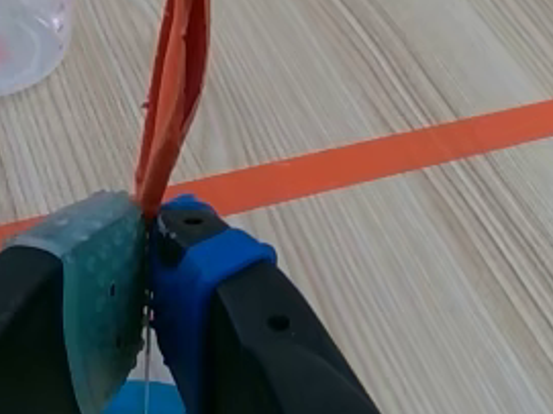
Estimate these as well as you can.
(1) From this vantage point, how far off is the point at <321, 107>? Use a full sentence.
Solution: The estimated depth of the point at <321, 107> from the camera is 13.8 inches.
(2) How far is the point at <129, 27> from me, looking through this camera? Use a full sentence.
Solution: Seen from the camera, the point at <129, 27> lies at a depth of 14.3 inches.
(3) From the camera's point of view, how much farther is the point at <309, 213> than the point at <219, 376>? Use a full sentence.
Solution: Relative to the camera, the point at <309, 213> is deeper than the point at <219, 376> by 8.5 inches.
(4) am i right that the point at <539, 13> is further from camera than the point at <121, 72>
Return a boolean.
Solution: True
(5) In three-dimensional space, how far apart are the point at <121, 72> and the point at <309, 213>? Use a full sentence.
Solution: The point at <121, 72> and the point at <309, 213> are 4.1 inches apart.
(6) how far away is the point at <88, 153> from the camera in this shot
Use a full sentence.
Solution: Measured from the camera, the point at <88, 153> is 12.5 inches away.
